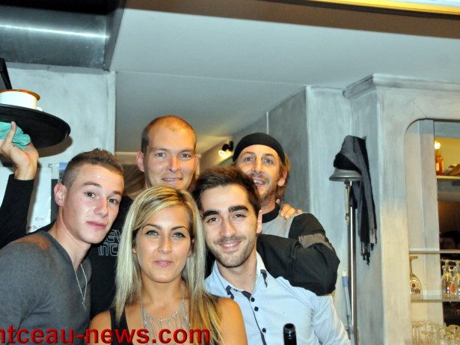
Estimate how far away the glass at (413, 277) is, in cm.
240.0
